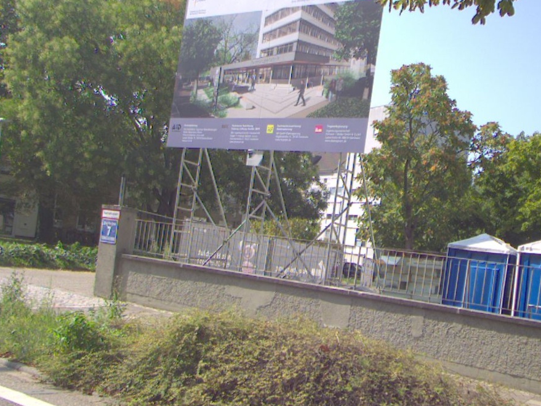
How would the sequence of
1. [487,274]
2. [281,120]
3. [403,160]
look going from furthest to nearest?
[403,160], [281,120], [487,274]

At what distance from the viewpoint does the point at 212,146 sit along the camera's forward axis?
1320cm

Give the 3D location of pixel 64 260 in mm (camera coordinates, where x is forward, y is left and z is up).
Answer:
(20190, 6545, -1834)

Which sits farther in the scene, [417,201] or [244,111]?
[417,201]

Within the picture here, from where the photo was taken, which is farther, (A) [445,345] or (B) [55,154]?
(B) [55,154]

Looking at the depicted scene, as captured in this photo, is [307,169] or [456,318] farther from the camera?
[307,169]

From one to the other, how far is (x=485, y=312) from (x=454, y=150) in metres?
30.9

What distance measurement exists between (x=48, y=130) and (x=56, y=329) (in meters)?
17.7

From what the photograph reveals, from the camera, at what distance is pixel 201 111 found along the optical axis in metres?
13.6

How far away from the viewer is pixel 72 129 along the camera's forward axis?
26.2 metres

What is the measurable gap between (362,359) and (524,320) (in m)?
4.19

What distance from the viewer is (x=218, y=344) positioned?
6034 millimetres

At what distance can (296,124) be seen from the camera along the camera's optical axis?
1197 cm

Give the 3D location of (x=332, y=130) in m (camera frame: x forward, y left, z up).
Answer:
(11.48, -1.18, 1.29)

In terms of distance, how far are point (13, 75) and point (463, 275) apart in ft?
73.8

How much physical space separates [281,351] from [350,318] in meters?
4.62

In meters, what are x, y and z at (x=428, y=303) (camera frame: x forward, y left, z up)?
(10.62, -2.86, -1.73)

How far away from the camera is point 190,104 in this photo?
45.2 feet

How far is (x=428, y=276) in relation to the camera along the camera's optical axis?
418 inches

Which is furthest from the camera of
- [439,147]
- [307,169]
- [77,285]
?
[439,147]

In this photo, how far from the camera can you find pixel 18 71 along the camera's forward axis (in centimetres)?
2635

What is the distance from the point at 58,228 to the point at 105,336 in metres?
37.2

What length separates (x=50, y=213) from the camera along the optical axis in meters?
34.8
